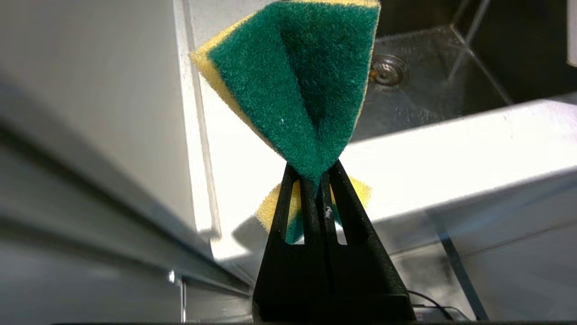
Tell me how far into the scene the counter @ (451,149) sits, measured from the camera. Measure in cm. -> 36.8 centimetres
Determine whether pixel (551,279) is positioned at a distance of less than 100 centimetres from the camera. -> Yes
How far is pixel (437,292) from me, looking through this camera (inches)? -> 39.9 inches
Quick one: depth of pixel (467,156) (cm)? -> 36.3 centimetres
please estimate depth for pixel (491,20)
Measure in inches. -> 25.9 inches
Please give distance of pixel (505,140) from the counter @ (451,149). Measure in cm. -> 7.6 centimetres
